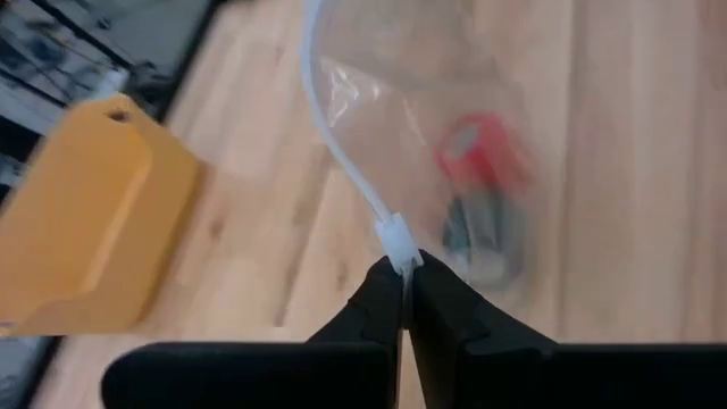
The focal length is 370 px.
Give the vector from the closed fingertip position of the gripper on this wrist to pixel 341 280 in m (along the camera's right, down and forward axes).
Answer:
(-0.033, 0.046, 0.222)

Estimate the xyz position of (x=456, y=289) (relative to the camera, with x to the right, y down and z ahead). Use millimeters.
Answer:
(19, 17, 79)

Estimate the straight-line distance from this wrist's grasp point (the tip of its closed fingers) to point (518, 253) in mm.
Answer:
193

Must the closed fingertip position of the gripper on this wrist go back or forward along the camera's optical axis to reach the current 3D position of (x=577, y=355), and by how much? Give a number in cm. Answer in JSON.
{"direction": "back", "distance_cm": 7.5}

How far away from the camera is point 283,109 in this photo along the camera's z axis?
0.472 m

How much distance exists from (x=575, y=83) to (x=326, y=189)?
0.806 feet

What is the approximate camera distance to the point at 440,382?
2.73 inches

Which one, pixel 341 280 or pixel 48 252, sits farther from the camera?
pixel 48 252

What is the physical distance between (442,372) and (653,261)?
0.776ft

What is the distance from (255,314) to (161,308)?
0.475ft

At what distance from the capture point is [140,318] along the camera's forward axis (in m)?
0.434

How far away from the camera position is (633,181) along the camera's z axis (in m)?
0.257

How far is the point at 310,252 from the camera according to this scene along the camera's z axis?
0.360 m

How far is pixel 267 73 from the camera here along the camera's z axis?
524mm

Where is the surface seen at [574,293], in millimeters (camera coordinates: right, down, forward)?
(140, 58, 246)

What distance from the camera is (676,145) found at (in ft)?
0.832

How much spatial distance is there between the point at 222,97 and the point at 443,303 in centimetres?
56.7

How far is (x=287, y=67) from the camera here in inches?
19.91

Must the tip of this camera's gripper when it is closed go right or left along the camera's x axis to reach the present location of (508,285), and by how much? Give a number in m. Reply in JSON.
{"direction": "right", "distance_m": 0.093}

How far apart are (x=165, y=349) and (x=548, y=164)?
306 millimetres

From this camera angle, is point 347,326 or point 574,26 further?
point 574,26

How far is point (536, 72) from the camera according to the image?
327 millimetres

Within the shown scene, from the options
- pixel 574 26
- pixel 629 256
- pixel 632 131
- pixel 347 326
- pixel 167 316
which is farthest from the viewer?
pixel 167 316

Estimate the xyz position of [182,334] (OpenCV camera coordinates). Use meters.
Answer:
(-0.198, 0.136, 0.393)

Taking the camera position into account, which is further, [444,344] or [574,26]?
[574,26]

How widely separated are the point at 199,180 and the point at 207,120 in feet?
0.351

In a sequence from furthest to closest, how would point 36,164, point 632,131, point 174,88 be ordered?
point 174,88 > point 36,164 > point 632,131
